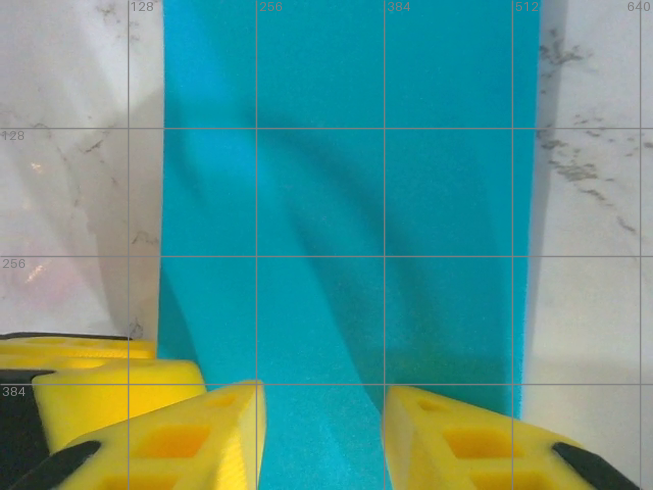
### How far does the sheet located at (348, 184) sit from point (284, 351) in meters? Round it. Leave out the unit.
0.05

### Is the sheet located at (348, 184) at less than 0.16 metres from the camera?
Yes.

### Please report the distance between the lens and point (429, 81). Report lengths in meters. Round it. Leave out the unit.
0.08

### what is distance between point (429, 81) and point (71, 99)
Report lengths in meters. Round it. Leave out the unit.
0.14

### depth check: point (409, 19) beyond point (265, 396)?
No.

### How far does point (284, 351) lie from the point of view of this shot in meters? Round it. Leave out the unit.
0.11

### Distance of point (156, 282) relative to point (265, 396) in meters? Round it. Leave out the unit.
0.06

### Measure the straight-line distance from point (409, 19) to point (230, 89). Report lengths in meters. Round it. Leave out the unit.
0.05

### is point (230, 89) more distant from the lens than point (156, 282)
No.

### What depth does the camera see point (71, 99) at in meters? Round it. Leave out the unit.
0.15

